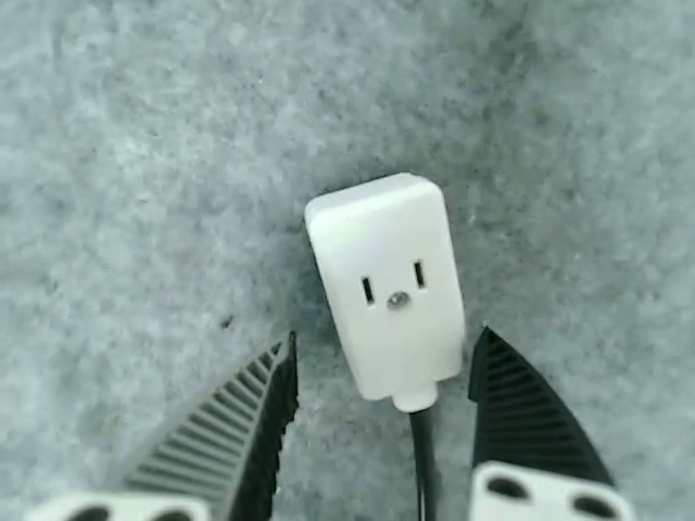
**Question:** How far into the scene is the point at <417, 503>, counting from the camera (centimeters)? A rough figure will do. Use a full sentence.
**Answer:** The point at <417, 503> appears at a camera distance of 15 cm.

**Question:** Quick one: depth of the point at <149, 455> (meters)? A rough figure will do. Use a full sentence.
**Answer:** The point at <149, 455> appears at a camera distance of 0.08 m.

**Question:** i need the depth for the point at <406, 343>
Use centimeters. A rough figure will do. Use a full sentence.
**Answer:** The point at <406, 343> appears at a camera distance of 11 cm.

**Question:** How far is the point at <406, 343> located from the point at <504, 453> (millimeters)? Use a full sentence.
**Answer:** The distance of the point at <406, 343> from the point at <504, 453> is about 39 mm.

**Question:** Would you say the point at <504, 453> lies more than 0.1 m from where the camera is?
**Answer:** No.

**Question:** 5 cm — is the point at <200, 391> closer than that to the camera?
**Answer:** No.

